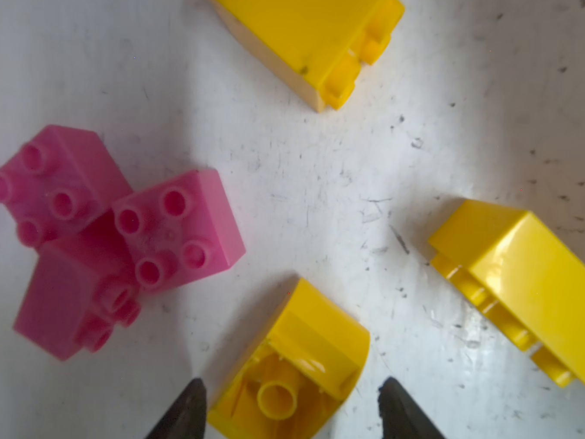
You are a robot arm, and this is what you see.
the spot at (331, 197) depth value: 10.6 cm
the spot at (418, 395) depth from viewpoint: 11.3 cm
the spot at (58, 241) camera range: 9.0 cm
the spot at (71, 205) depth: 9.8 cm
